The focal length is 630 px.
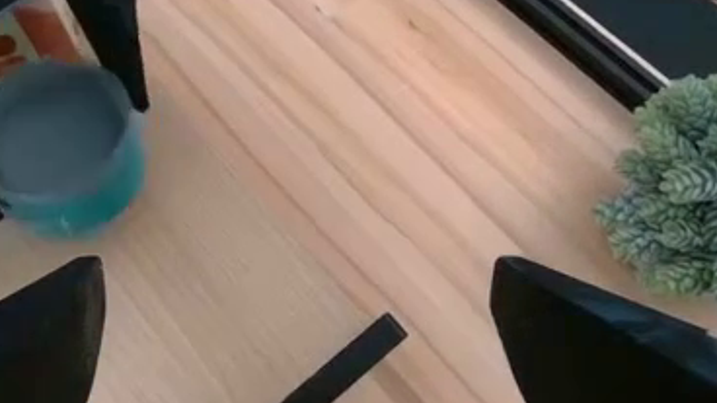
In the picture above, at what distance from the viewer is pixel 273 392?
0.816ft

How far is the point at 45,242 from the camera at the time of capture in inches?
10.03

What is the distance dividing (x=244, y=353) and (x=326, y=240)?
0.176 m

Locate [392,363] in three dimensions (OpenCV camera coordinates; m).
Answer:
(0.019, 0.099, 0.401)

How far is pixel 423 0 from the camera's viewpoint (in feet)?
1.628

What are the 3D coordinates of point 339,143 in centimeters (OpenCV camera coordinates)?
(-1.4, -4.1, 44.8)

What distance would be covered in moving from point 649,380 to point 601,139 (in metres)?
0.419

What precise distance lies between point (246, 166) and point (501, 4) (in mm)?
235

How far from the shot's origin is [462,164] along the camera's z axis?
17.82 inches

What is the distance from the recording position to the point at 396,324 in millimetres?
230

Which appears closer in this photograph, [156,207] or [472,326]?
[156,207]

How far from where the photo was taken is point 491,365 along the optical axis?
0.409m

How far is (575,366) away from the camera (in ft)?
0.304

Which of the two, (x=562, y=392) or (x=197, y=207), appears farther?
(x=197, y=207)

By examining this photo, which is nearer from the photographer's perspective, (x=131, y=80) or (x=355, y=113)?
(x=131, y=80)

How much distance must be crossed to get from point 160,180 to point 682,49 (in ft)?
1.376

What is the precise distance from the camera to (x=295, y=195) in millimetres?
431

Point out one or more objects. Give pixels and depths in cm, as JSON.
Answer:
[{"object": "held can", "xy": [63, 164], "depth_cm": 23.7}]
